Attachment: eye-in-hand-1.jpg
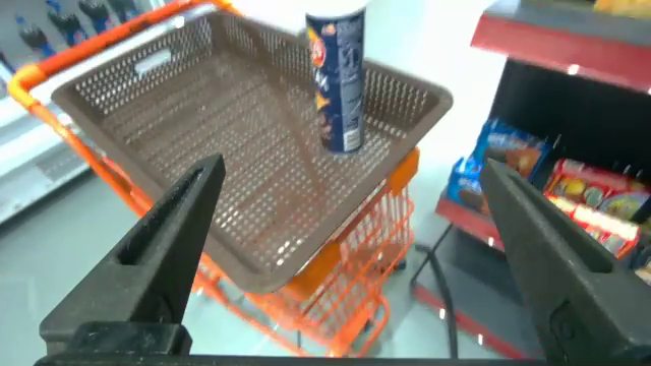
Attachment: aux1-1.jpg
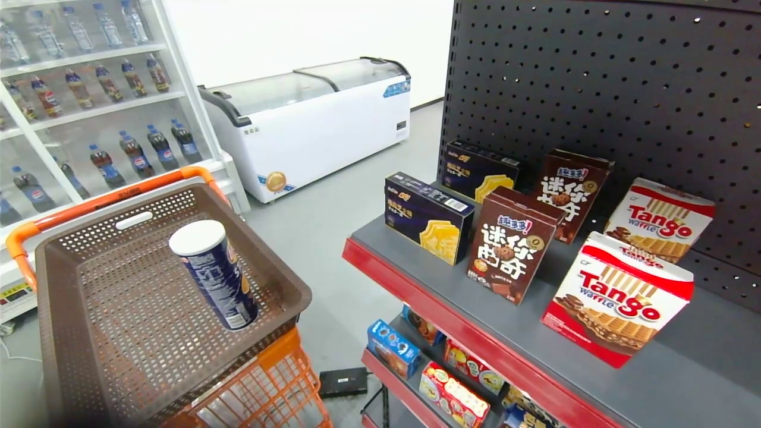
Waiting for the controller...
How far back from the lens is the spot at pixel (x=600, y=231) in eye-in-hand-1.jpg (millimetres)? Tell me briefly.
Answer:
The spot at pixel (x=600, y=231) in eye-in-hand-1.jpg has a depth from the camera of 558 millimetres.
